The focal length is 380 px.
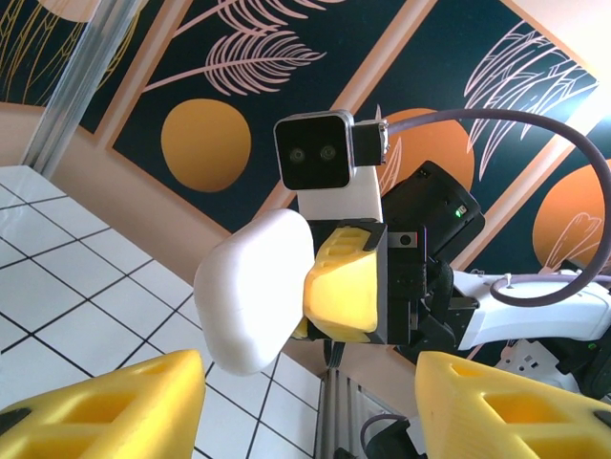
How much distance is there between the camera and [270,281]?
0.12 m

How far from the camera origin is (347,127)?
0.20 meters

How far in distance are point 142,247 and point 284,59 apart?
0.46m

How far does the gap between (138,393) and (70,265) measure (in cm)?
59.1

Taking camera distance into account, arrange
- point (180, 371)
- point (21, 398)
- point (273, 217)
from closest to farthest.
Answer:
point (180, 371), point (273, 217), point (21, 398)

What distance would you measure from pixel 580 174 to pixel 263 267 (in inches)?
30.87

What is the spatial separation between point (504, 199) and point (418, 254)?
0.59 metres

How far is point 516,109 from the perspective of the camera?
660 millimetres

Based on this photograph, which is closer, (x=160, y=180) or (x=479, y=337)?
(x=479, y=337)

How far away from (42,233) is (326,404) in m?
0.56

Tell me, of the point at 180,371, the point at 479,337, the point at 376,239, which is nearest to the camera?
the point at 180,371

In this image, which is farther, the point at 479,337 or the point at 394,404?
the point at 394,404

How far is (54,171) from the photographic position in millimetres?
761

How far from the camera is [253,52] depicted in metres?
0.68

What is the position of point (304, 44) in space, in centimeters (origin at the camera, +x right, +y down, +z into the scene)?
(0.1, -33.3, 66.9)

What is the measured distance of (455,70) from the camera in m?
0.66

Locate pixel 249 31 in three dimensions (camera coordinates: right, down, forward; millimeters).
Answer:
(-97, -358, 672)

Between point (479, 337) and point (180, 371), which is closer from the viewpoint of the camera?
point (180, 371)

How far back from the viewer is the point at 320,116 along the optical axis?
204 mm

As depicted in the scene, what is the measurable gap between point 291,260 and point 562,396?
0.08m

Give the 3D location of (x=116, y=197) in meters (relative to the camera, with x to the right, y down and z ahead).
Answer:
(-0.379, -0.069, 0.762)

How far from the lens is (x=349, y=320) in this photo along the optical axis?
0.15m

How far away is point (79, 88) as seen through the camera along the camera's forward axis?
2.291 ft
